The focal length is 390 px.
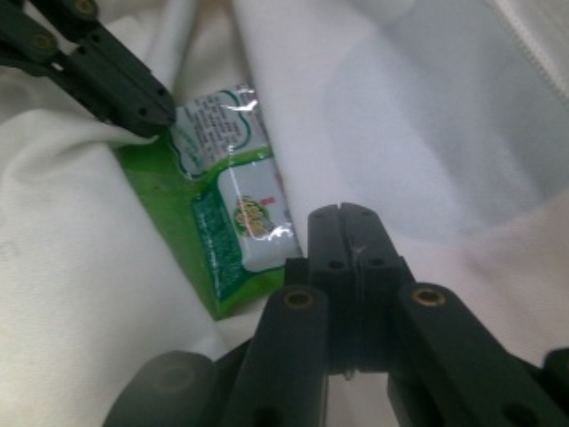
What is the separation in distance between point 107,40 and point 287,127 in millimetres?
72

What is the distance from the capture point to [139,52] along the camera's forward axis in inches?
7.69

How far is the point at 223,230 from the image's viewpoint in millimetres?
160

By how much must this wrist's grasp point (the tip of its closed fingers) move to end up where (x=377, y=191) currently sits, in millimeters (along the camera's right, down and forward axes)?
(18, -16, 21)

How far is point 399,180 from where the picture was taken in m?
0.13

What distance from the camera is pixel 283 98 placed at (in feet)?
0.52

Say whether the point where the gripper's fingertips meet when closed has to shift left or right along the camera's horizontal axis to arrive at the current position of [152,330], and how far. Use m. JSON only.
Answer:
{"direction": "left", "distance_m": 0.053}

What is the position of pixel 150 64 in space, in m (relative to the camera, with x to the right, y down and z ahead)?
(-0.064, -0.071, 0.188)

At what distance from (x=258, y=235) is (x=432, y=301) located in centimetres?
9.0

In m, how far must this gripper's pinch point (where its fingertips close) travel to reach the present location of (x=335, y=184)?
0.03

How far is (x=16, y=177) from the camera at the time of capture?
12.2 cm

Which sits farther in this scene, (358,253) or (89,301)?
(89,301)

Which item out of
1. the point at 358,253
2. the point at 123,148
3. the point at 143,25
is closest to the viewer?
the point at 358,253

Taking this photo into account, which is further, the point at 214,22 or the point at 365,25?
the point at 214,22

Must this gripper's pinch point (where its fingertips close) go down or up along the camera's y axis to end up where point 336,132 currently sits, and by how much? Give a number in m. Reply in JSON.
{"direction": "up", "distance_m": 0.040}

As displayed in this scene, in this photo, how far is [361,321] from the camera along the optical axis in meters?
0.08

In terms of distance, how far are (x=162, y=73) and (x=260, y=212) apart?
8.9 cm

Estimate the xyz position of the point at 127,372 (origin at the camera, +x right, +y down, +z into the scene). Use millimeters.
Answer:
(-45, 46, 112)

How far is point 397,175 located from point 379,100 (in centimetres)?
3.5

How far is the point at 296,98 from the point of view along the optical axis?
0.517 feet

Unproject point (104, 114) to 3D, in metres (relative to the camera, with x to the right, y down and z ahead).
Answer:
(-0.067, -0.037, 0.147)

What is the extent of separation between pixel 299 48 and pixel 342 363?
5.15 inches

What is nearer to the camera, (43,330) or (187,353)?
(187,353)

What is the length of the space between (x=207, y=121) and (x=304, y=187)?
0.210 ft

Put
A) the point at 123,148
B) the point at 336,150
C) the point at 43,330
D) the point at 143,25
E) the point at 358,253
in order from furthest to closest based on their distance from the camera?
1. the point at 143,25
2. the point at 123,148
3. the point at 336,150
4. the point at 43,330
5. the point at 358,253

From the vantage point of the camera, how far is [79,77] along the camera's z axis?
0.14m

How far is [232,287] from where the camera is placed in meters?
0.15
